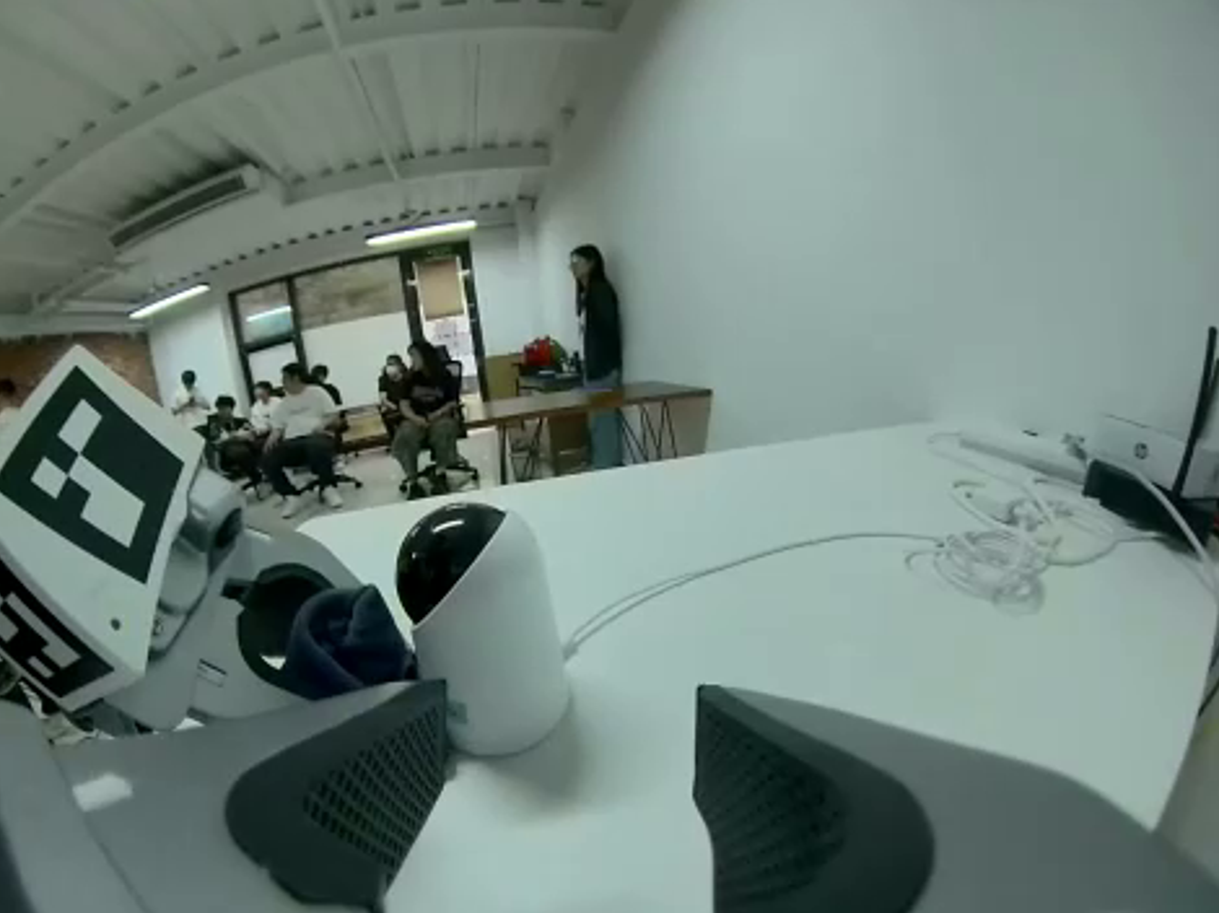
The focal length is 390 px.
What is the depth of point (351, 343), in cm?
415.2
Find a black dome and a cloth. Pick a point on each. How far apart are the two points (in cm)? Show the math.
Black dome: at (439, 551), depth: about 15.1 cm
Cloth: at (348, 641), depth: about 15.5 cm
Difference across the image: about 6.3 cm
Depth difference = 15.5 - 15.1 = 0.4 cm
Distance = sqrt(difference across the image^2 + depth difference^2) = sqrt(6.3^2 + 0.4^2) = 6.3 cm
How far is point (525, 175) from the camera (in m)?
3.303
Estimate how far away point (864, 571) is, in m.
0.260
